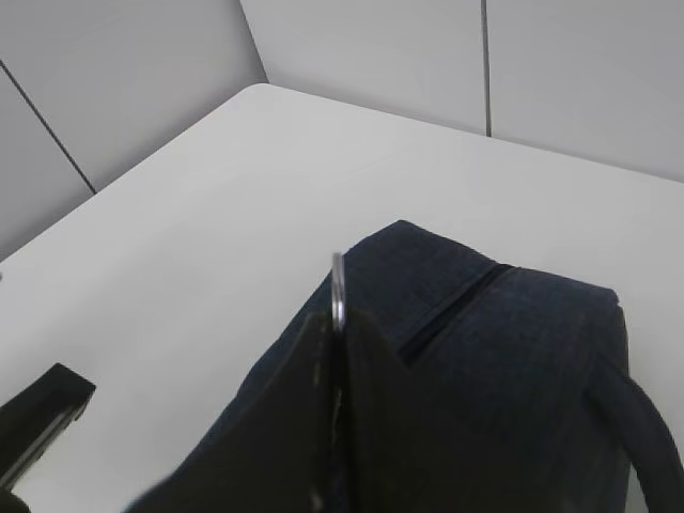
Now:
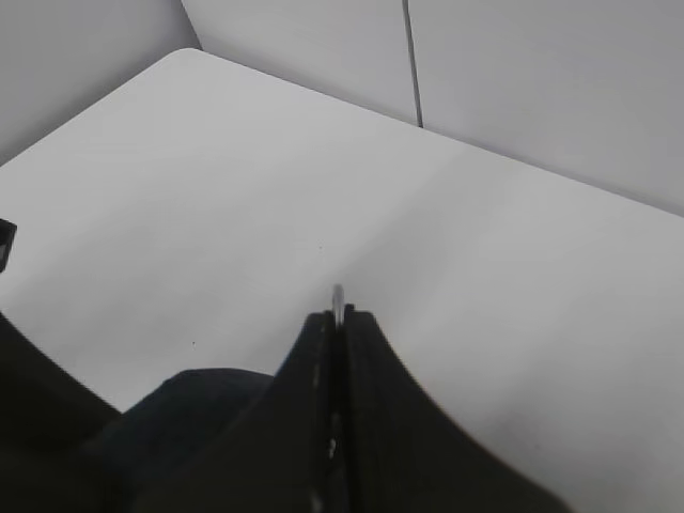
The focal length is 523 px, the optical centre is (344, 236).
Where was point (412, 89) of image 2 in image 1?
[482, 103]
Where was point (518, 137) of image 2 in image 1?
[582, 136]
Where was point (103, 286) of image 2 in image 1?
[230, 277]
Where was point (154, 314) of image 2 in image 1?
[284, 295]
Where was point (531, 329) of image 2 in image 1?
[621, 281]
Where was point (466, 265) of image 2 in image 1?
[554, 238]
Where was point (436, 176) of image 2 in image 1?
[511, 173]
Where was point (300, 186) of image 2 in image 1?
[390, 188]
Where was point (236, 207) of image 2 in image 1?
[336, 208]
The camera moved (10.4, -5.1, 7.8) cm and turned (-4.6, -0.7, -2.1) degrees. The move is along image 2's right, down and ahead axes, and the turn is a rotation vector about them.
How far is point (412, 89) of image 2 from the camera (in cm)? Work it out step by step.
Same point in image 1: (482, 103)
Lens distortion: small
Without the rotation = (482, 103) rotated by (4.6, 0.7, 2.1) degrees = (498, 62)
Parallax in x = 498 - 412 = 86 px
Pixels from centre = 498 - 344 = 154 px
Depth = (focal length * move right - pixels from centre * move ahead) / parallax = (523 * 10.4 - 154 * 7.8) / 86 = (5439.2 - 1201.2) / 86 = 4238 / 86 = 49.3 cm
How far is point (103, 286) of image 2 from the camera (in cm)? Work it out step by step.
Same point in image 1: (230, 277)
Lens distortion: small
Without the rotation = (230, 277) rotated by (4.6, 0.7, 2.1) degrees = (236, 231)
Parallax in x = 236 - 103 = 133 px
Pixels from centre = 236 - 344 = -108 px
Depth = (focal length * move right - pixels from centre * move ahead) / parallax = (523 * 10.4 - (-108) * 7.8) / 133 = (5439.2 - (-842.4)) / 133 = 6281.6 / 133 = 47.2 cm
